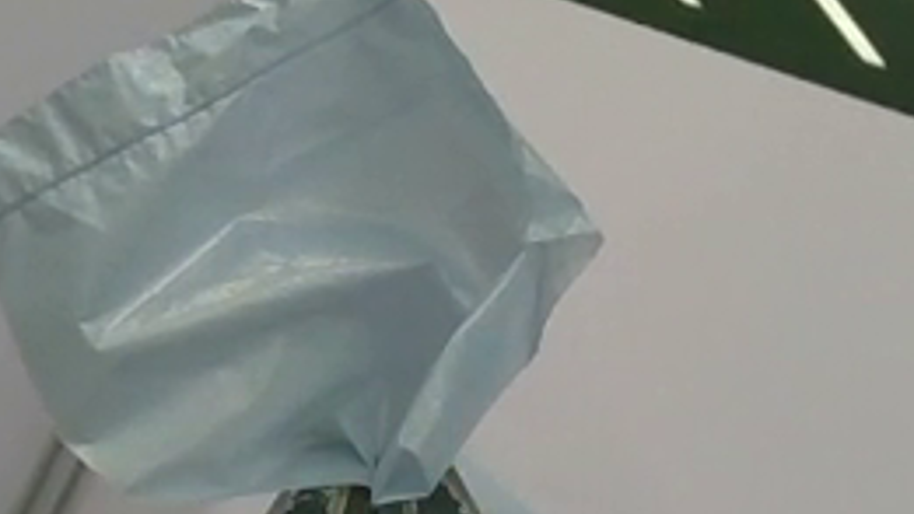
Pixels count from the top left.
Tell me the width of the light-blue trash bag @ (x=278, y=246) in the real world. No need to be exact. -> 5 cm
